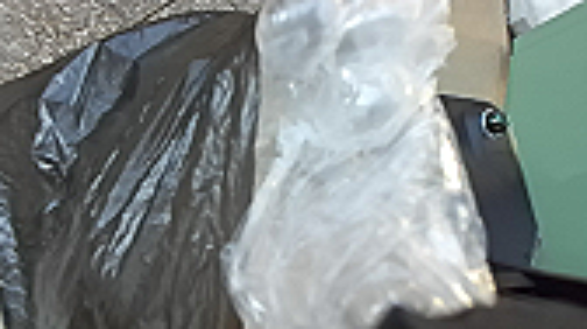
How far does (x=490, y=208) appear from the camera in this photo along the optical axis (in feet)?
1.722

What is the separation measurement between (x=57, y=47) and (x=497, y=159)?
2.682ft

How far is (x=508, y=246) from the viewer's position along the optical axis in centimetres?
51.9

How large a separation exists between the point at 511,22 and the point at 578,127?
1.481 feet

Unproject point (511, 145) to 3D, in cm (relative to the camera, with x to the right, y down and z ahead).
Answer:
(40.7, -3.6, 59.0)

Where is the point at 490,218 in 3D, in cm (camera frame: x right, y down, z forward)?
(32.3, 8.8, 51.7)

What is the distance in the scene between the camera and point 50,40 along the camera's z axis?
0.606 meters

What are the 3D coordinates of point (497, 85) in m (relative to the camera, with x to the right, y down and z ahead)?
(0.604, -0.233, 0.936)

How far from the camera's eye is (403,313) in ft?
0.207

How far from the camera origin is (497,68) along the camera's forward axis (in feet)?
3.107

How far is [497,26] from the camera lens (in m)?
0.997

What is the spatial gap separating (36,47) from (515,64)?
1.186 metres

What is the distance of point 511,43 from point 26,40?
1.241 metres

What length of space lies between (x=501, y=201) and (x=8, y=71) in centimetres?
86.5

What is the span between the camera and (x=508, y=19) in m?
1.010

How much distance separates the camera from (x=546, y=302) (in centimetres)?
18.4

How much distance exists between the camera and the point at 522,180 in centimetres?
58.3
